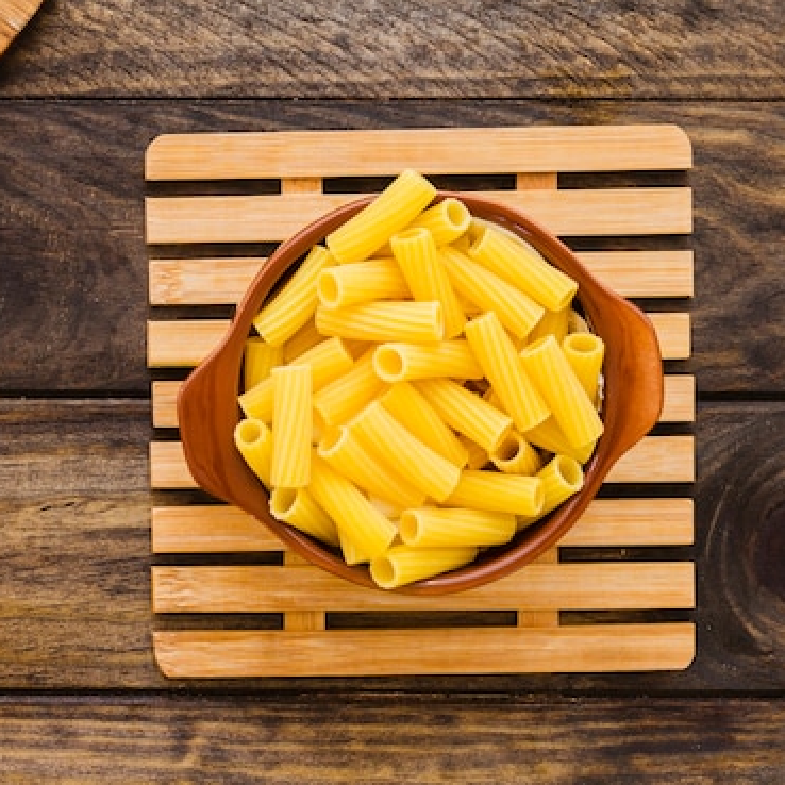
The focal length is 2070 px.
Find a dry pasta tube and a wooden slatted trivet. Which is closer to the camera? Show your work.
Dry pasta tube: at (292, 426), depth ≈ 67.7 cm
Wooden slatted trivet: at (405, 632), depth ≈ 75.3 cm
Comparison: 67.7 < 75.3
Answer: dry pasta tube
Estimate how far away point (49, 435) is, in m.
0.761
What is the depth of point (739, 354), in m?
0.761
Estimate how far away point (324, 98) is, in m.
0.757
